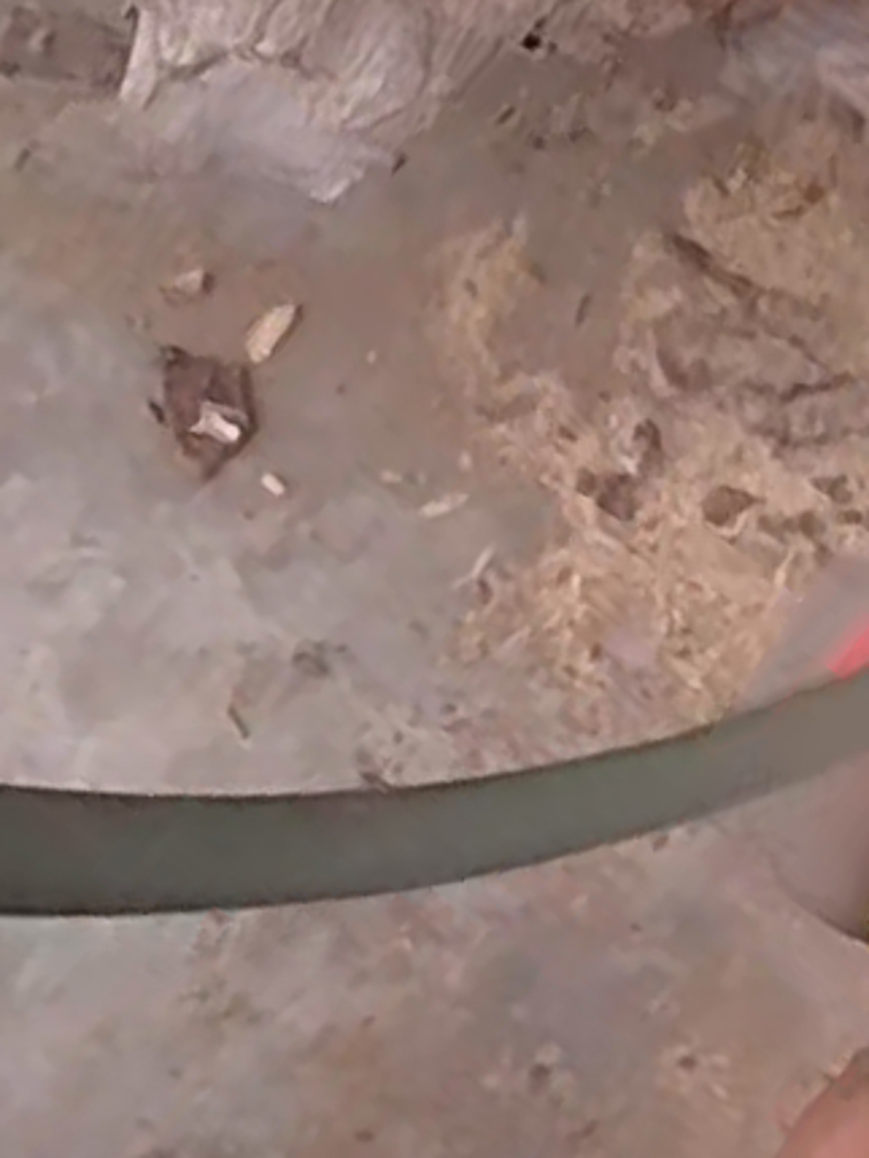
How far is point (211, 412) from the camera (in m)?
0.814
